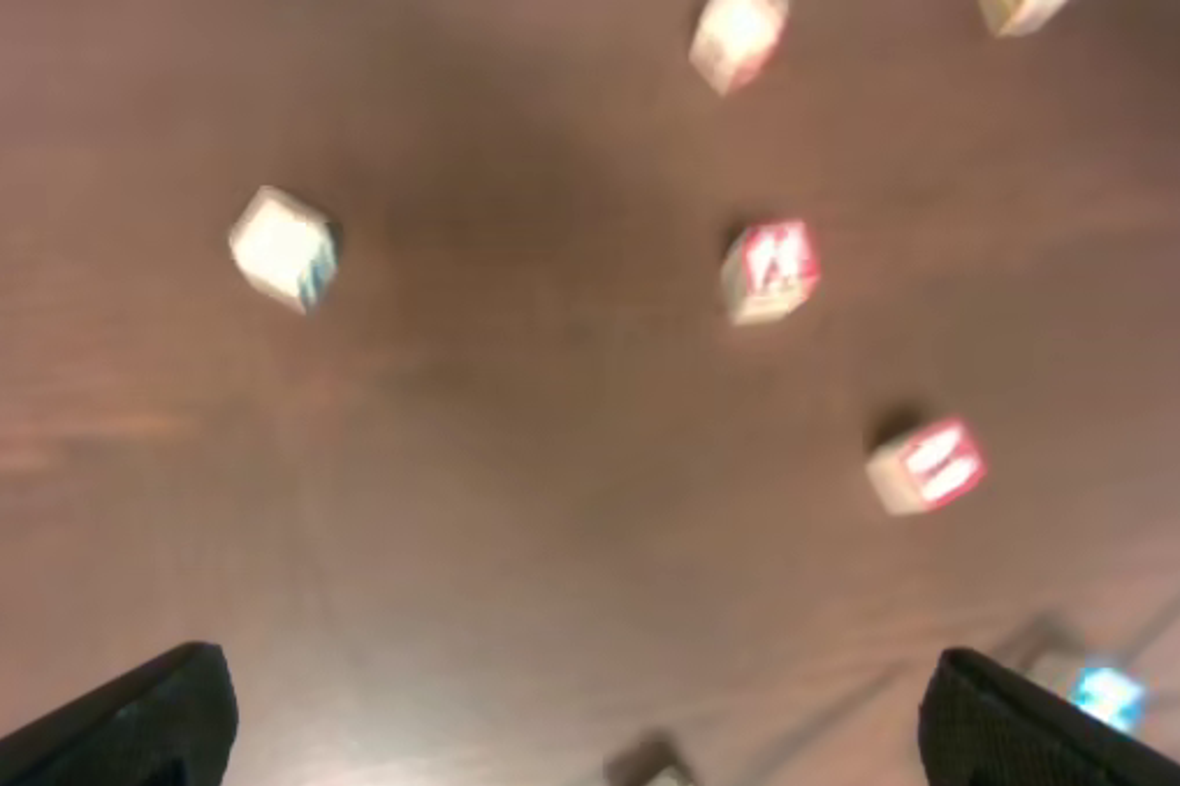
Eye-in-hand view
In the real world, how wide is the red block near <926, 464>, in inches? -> For the red block near <926, 464>, the width is 1.9in.
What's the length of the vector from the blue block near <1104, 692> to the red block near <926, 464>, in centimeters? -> The vector from the blue block near <1104, 692> to the red block near <926, 464> has a length of 12.8cm.
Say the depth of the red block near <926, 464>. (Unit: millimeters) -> From the viewpoint of this photo, the red block near <926, 464> is 334mm away.
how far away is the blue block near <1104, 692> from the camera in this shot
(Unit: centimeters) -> The blue block near <1104, 692> sits 33.0cm from the camera.
